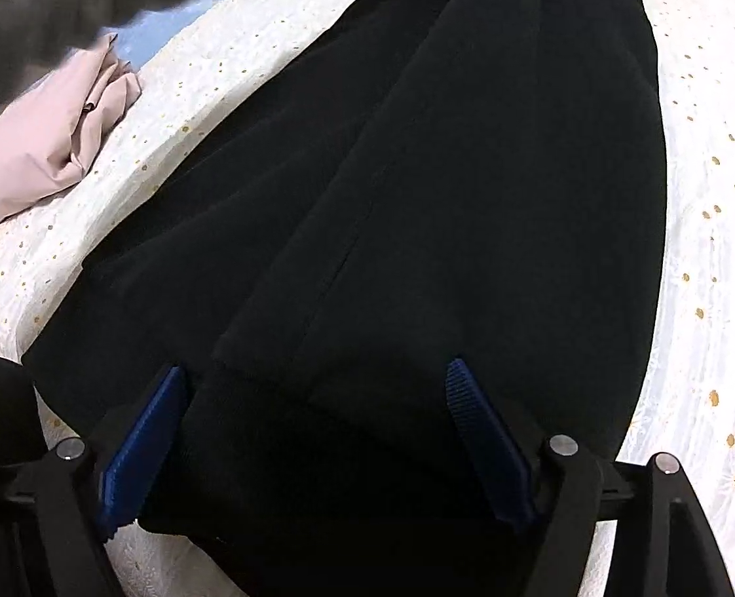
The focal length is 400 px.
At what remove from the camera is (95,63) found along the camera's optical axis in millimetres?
337

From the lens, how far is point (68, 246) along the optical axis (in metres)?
0.264

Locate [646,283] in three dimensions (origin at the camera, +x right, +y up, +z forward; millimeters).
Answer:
(101, 2, 119)

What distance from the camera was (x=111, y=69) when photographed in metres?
0.355

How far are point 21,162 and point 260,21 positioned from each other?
1.077ft

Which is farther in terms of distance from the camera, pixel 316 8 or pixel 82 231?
pixel 316 8

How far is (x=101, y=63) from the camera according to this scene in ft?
1.140

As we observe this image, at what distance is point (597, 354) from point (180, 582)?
0.182 metres

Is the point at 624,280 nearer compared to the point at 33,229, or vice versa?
the point at 624,280

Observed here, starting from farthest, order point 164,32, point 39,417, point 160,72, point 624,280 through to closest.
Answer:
1. point 164,32
2. point 160,72
3. point 39,417
4. point 624,280

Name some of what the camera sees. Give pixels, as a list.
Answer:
- black jacket (449, 189)

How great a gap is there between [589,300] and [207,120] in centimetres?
30.9

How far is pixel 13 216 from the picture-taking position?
1.084 feet

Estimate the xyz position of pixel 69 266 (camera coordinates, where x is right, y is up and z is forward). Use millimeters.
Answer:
(-228, 19, 250)

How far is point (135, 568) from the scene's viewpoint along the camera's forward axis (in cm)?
12.9

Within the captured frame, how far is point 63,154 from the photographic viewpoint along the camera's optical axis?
0.964 feet

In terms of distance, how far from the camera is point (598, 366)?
4.33 inches

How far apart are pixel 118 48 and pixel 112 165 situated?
0.491 meters
